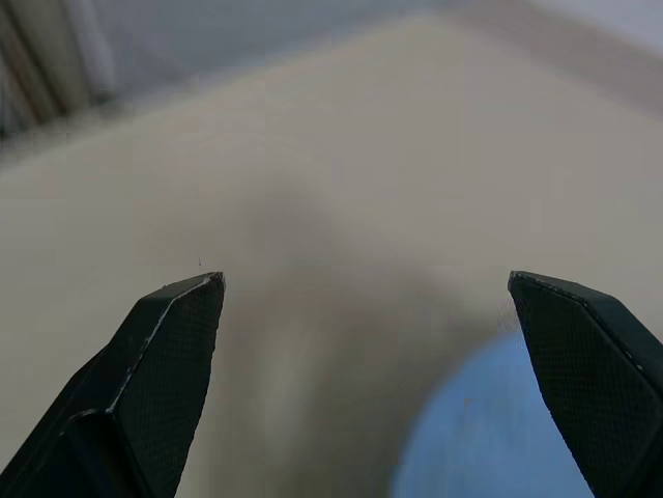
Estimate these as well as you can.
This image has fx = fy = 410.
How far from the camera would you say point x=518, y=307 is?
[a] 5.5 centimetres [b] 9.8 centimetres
b
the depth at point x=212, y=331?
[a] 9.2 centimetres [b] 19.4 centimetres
a
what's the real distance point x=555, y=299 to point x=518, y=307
1.6 centimetres.
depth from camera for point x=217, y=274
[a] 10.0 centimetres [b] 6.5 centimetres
a
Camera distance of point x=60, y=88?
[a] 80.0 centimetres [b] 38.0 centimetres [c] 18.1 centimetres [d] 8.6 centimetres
a
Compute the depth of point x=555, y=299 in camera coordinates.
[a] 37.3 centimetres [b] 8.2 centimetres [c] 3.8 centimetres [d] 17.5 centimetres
b
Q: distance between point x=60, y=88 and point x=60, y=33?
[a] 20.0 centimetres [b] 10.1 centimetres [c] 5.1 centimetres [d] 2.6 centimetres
b
